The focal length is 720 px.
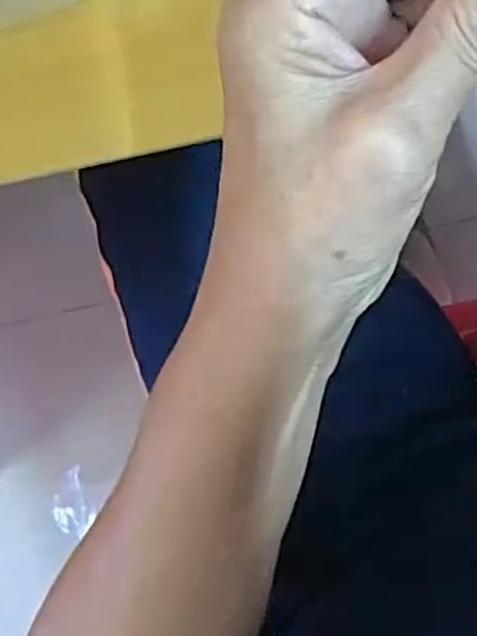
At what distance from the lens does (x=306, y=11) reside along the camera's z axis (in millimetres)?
163

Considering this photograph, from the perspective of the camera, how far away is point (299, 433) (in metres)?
0.242

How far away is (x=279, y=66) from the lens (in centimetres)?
16.6

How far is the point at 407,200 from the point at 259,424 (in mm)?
87

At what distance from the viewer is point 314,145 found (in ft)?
0.546

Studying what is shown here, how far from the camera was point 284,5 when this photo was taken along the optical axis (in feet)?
0.534

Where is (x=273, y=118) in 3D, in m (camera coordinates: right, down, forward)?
(0.009, -0.049, 0.171)

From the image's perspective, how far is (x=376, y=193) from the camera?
0.545 ft

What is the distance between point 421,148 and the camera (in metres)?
0.162

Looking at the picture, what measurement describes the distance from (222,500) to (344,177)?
0.121 metres

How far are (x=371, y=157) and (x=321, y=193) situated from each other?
0.048 ft

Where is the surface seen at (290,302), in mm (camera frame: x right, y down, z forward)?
(14, -5, 183)

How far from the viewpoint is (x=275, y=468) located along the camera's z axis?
0.247 metres

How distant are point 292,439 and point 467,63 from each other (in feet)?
0.431

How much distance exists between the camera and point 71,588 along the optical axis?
0.909 feet

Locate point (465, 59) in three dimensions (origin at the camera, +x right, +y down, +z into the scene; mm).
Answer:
(54, -62, 161)

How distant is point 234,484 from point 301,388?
40mm

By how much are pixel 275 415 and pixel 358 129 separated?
0.098 metres
